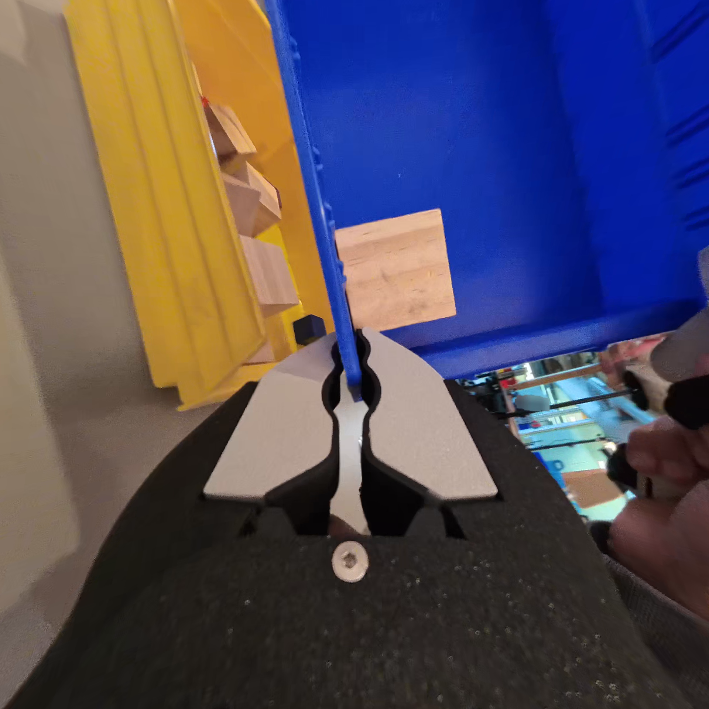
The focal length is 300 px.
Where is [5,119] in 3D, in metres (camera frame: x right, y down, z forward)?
(-0.181, -0.122, 0.155)

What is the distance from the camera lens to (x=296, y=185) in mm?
347

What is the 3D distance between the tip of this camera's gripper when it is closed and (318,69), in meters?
0.180

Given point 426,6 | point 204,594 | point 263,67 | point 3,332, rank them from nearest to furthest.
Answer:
point 204,594 → point 3,332 → point 426,6 → point 263,67

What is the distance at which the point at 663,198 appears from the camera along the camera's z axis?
0.170 metres

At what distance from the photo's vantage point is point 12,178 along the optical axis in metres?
0.150

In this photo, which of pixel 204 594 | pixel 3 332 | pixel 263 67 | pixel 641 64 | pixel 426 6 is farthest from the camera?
pixel 263 67

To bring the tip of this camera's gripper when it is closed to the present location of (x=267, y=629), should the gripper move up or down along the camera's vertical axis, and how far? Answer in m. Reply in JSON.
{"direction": "down", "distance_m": 0.048}

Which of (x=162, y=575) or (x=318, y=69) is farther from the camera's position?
(x=318, y=69)

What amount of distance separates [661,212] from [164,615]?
26.9 cm

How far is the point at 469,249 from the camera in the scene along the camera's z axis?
198mm

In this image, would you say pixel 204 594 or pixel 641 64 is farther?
pixel 641 64

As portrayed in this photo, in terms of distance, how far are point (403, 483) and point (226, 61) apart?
361 mm

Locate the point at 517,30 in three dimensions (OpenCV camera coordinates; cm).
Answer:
(11.2, -22.1, 20.3)

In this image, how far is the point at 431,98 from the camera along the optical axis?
19.7 centimetres

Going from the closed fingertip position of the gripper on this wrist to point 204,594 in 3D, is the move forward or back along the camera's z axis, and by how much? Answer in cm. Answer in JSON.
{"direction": "back", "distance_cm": 9.8}

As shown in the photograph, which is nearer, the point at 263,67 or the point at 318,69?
the point at 318,69

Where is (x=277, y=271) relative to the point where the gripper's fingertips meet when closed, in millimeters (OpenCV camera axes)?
(-59, -56, 91)

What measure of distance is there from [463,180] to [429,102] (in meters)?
0.056

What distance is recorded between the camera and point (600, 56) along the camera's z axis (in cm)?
18.3

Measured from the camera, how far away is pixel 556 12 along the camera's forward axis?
19.9cm

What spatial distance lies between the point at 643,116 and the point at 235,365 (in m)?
0.264

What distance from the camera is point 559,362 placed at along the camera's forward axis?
15.586 ft

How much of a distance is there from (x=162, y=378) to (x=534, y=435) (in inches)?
218.59

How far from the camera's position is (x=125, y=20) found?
160mm

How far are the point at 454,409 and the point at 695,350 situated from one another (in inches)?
6.44

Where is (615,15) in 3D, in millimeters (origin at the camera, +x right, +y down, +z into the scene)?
(152, -197, 173)
